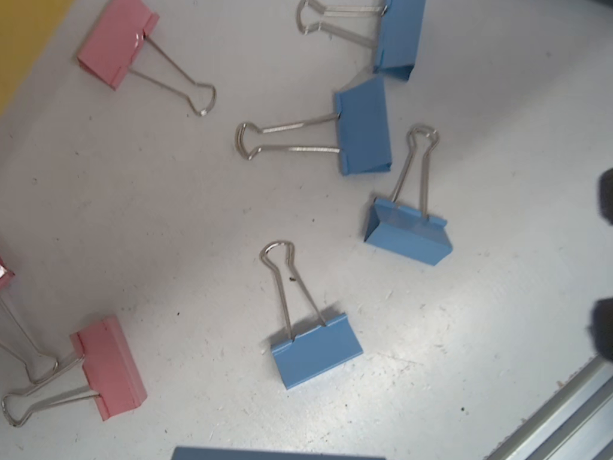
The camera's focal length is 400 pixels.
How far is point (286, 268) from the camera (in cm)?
25.1
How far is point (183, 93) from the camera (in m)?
0.25
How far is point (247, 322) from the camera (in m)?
0.25
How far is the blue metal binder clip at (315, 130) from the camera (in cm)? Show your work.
Real size ≈ 9.4 cm
Opposite edges: (235, 139), (387, 123)
Size in the image = √((387 - 235)² + (139 - 123)²) = 153 px
Depth = focal length · real size / size in the image = 400 · 9.4 / 153 = 24.6 cm
